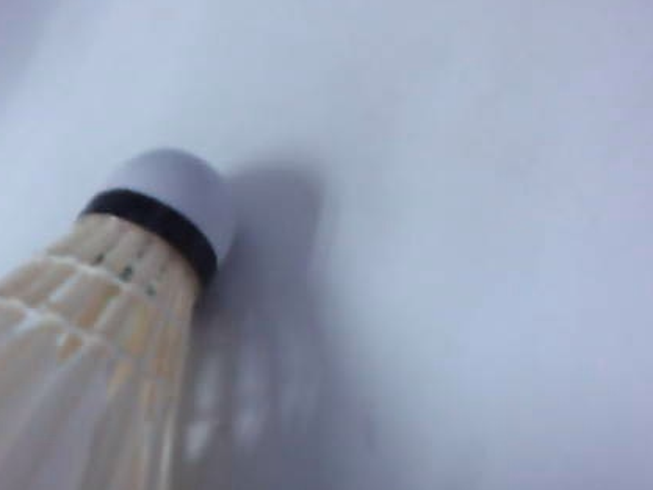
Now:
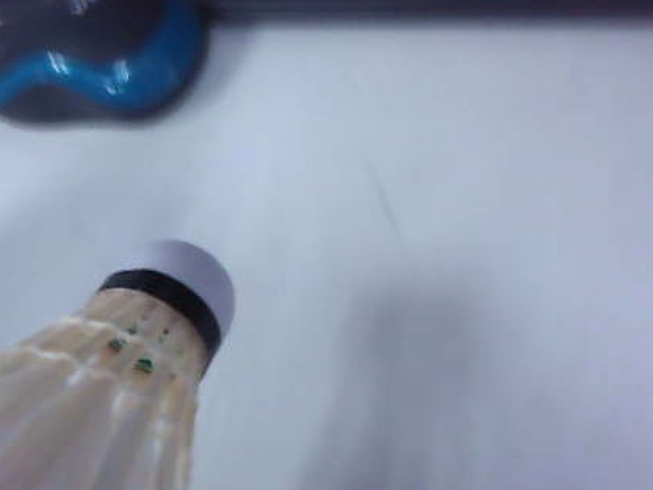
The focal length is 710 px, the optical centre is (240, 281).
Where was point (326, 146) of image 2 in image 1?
out of view
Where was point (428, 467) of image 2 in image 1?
[328, 222]
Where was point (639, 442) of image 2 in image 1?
[561, 165]
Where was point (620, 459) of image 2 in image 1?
[540, 185]
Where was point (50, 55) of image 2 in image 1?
out of view
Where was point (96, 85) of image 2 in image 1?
out of view
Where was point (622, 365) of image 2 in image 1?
[543, 88]
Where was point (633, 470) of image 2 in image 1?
[553, 194]
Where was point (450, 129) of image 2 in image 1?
out of view
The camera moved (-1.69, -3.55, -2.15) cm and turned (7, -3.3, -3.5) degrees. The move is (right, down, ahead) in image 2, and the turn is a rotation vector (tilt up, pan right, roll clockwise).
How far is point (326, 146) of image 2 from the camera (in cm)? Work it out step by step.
Match in image 1: out of view, so can't triangulate
Depth by eye ~ 22.8 cm
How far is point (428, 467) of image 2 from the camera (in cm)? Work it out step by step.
Match in image 1: (328, 222)
Lens distortion: small
Corrected for the turn = (328, 222) rotated by (-7, 3.3, 3.5) degrees = (370, 316)
Shift in y = 316 - 467 = -151 px
Pixels from centre = 316 - 281 = 35 px
Depth = (focal length * move down - pixels from centre * move ahead) / shift = (710 * (-3.55) - 35 * (-2.15)) / (-151) = (-2520.5 - (-75.25)) / (-151) = -2445.25 / (-151) = 16.2 cm
